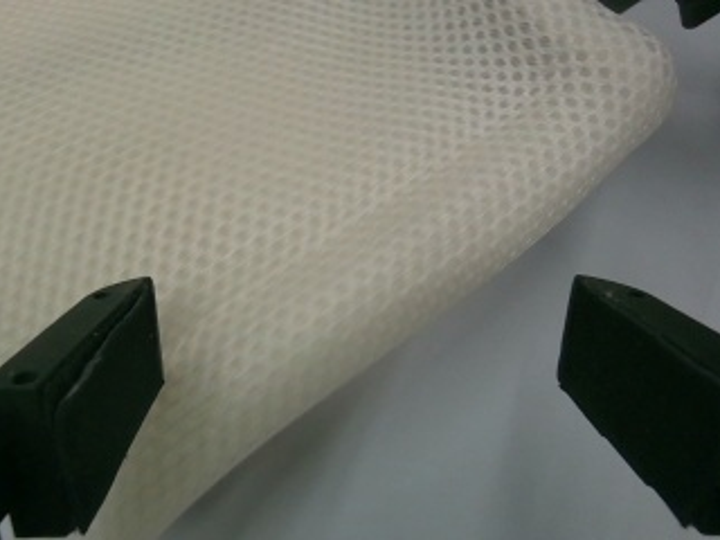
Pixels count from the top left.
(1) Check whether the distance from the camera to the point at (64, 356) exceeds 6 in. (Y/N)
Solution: N
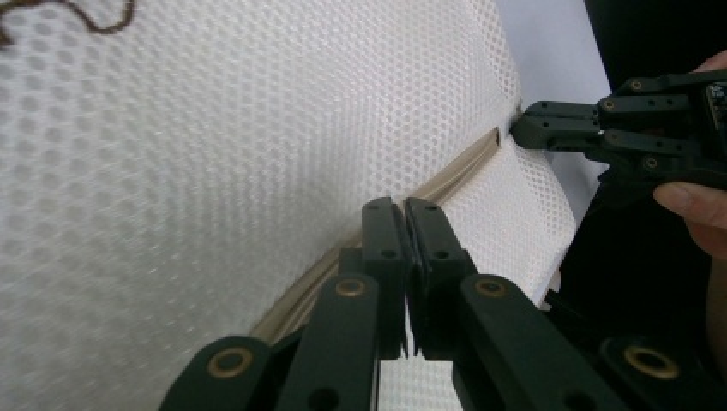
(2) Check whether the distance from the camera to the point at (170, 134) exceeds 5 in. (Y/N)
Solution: N
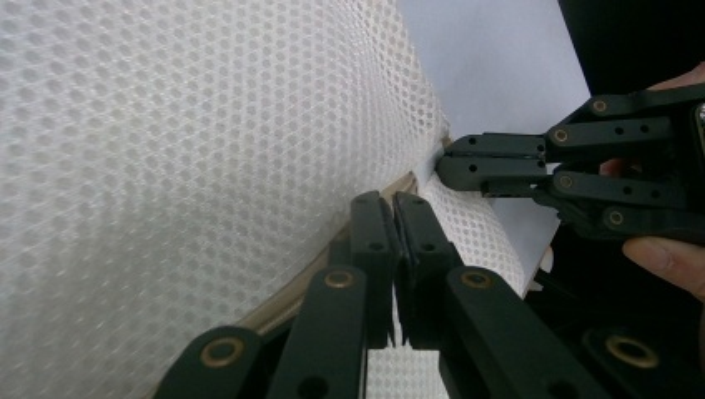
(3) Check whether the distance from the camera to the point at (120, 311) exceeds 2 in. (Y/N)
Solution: Y
